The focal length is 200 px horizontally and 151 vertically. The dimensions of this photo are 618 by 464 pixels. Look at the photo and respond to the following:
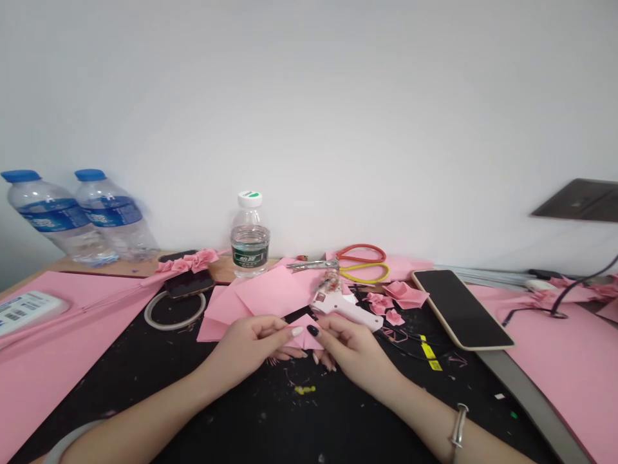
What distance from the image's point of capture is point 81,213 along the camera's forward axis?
28.9 centimetres

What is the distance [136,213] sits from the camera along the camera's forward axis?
0.33 meters

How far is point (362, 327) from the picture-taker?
248 millimetres

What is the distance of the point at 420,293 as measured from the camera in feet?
1.23

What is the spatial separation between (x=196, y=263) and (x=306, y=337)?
24.5 cm

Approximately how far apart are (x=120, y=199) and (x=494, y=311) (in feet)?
2.23

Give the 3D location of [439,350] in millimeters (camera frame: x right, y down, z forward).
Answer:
(191, 233, 316)

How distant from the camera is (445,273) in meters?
0.41

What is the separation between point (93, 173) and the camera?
0.27 meters

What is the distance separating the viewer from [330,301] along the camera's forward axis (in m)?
0.34

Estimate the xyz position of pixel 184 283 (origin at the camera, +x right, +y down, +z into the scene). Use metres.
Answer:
(-0.241, 0.133, 0.372)

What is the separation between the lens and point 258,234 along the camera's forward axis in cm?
31.6

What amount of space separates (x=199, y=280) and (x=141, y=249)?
18.1 cm

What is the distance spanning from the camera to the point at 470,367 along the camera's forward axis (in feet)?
0.99

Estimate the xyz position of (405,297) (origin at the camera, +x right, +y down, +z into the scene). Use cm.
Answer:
(16.8, 15.4, 37.3)

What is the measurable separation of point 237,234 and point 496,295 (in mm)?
503
